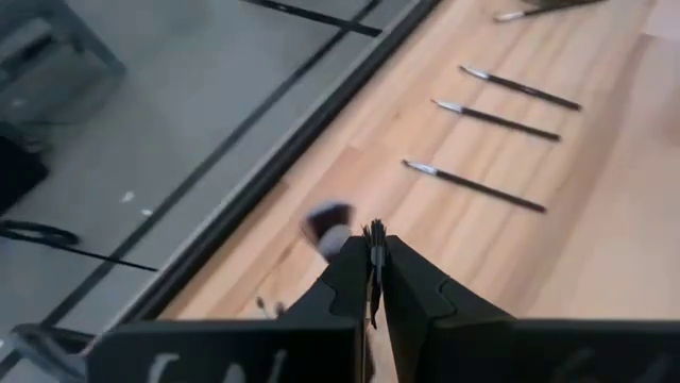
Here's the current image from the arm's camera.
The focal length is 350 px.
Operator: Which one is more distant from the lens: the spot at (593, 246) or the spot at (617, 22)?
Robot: spot at (617, 22)
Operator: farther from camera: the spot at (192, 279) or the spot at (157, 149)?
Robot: spot at (157, 149)
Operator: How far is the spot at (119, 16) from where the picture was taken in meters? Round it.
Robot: 2.7
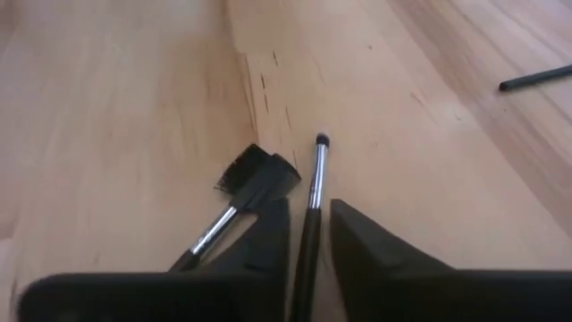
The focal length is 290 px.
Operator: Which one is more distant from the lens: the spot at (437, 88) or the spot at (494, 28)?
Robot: spot at (494, 28)
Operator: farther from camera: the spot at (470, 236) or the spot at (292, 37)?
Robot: spot at (292, 37)
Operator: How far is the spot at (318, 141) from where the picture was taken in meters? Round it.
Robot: 0.1
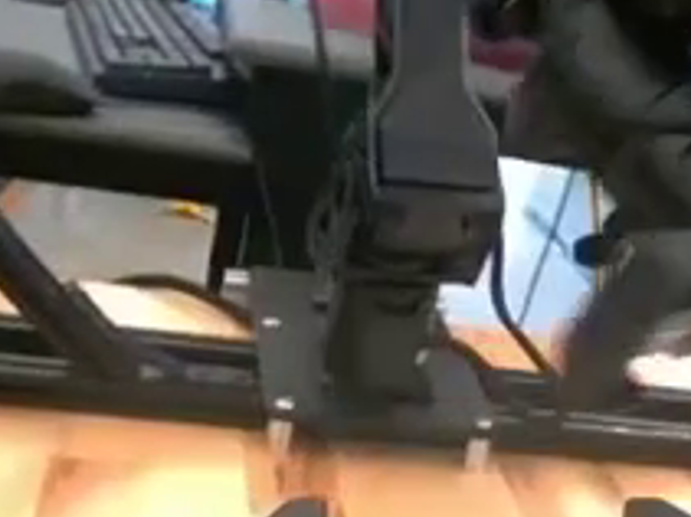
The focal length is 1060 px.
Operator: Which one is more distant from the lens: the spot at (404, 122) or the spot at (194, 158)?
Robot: spot at (194, 158)
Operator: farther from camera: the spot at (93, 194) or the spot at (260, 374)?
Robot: spot at (93, 194)
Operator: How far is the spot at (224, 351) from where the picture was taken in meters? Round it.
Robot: 0.6
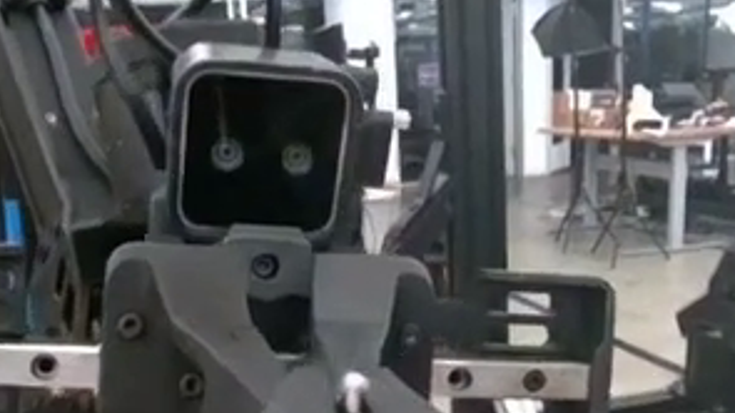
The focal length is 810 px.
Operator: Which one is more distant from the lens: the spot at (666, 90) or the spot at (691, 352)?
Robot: spot at (666, 90)
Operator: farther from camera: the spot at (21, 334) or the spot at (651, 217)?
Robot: spot at (651, 217)
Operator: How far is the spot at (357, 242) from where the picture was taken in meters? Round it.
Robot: 0.2
